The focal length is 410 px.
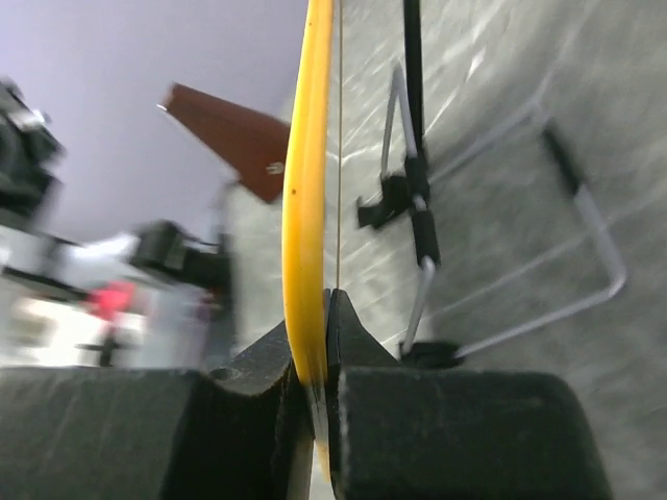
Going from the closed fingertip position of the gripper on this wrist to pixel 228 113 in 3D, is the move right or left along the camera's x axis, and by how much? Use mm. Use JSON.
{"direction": "left", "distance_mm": 152}

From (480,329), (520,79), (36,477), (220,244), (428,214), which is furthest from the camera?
(220,244)

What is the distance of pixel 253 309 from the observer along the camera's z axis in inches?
21.79

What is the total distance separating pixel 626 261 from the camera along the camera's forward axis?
7.94 inches

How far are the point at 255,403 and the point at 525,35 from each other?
0.374 metres

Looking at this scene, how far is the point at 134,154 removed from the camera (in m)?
0.845

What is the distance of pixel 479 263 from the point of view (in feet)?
0.903

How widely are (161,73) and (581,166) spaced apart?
780 mm

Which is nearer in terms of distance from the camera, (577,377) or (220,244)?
(577,377)

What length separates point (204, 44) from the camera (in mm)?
771

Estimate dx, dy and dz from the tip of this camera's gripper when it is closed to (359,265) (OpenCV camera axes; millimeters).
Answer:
(22, -2, 240)

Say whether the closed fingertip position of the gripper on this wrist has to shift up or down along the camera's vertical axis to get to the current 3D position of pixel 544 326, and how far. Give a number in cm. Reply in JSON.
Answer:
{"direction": "down", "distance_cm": 2.5}

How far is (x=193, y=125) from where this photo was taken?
0.558 meters

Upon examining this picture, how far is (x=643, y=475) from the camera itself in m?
0.165

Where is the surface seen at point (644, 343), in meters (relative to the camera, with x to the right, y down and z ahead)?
(0.137, 0.043, 0.183)

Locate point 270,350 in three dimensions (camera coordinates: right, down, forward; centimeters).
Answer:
(-1.5, 2.2, 8.9)

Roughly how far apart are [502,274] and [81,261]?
2.265 ft

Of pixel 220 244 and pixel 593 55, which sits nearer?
pixel 593 55

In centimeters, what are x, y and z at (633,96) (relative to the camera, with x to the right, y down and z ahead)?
(16.8, -8.7, 23.3)

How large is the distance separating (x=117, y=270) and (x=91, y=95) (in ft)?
1.175

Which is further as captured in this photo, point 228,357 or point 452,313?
point 228,357

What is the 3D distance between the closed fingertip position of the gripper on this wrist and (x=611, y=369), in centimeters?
14.2

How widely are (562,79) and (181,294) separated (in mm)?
828

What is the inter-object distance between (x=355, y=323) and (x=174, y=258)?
588mm

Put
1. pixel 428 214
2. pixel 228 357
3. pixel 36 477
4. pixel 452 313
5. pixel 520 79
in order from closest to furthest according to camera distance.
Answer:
1. pixel 36 477
2. pixel 428 214
3. pixel 452 313
4. pixel 520 79
5. pixel 228 357

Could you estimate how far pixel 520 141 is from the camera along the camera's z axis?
0.946ft

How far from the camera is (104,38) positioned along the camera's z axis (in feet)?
2.382
